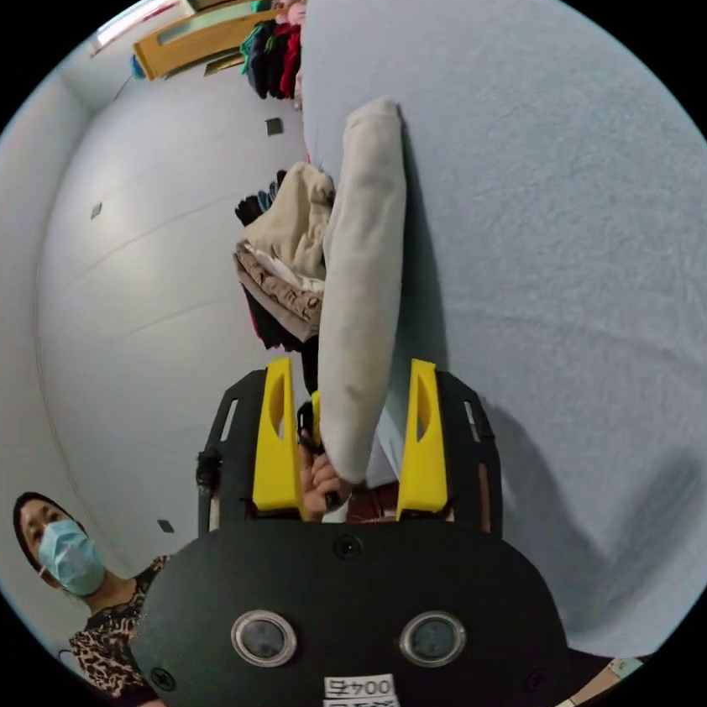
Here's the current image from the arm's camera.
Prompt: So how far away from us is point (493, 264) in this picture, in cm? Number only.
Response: 15.1

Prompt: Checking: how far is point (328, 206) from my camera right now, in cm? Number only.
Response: 57.3

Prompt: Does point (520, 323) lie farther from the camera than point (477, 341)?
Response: No.

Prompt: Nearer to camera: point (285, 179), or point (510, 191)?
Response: point (510, 191)

